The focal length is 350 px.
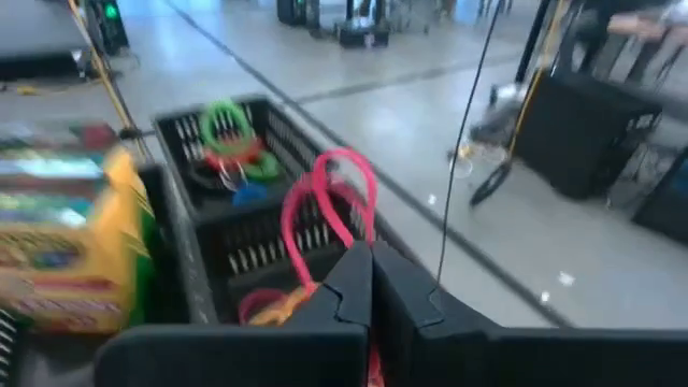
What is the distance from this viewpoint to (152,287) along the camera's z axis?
0.210 m

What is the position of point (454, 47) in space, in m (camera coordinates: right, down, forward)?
(1.392, -1.816, 4.247)

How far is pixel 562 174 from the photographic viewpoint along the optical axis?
1936 millimetres

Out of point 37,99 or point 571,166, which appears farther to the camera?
point 37,99

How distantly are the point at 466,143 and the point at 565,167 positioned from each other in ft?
2.156

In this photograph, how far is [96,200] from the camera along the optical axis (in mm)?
156

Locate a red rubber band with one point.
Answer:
(329, 204)

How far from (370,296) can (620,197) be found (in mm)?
2432

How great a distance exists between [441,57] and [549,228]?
2772 millimetres

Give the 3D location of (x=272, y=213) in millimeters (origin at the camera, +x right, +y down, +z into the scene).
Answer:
(-46, 12, 236)

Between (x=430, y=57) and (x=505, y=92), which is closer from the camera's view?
(x=505, y=92)

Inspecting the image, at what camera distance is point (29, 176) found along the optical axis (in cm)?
15.7

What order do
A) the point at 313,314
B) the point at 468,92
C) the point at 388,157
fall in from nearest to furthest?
the point at 313,314
the point at 388,157
the point at 468,92

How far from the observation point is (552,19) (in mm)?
2660

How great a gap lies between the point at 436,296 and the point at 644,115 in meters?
2.192

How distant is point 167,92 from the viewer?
113.75 inches

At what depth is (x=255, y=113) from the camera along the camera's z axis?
359 millimetres

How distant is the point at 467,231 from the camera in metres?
1.724
